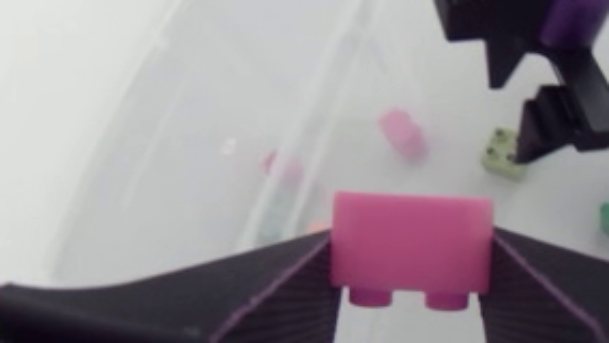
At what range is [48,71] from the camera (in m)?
0.606

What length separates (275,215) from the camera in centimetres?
21.8

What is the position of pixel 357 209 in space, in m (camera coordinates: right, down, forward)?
(0.011, 0.008, 0.100)

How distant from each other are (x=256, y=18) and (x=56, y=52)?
39.1 cm

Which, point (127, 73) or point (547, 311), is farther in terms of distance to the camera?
point (127, 73)

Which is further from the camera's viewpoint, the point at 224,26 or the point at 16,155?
the point at 16,155

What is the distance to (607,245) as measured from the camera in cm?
27.9

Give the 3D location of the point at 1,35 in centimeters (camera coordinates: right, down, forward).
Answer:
(-41.2, -15.8, 53.7)

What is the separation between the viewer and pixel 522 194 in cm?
33.1

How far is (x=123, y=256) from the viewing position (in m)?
0.344

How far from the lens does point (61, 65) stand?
2.034 feet

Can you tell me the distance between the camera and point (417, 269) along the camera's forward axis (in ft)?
0.319

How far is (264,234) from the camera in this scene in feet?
0.704

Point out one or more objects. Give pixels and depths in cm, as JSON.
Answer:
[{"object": "red brick", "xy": [412, 251], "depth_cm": 9.7}]

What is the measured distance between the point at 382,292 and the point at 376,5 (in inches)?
7.68

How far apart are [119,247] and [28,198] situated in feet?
1.160

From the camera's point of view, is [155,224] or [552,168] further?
[155,224]
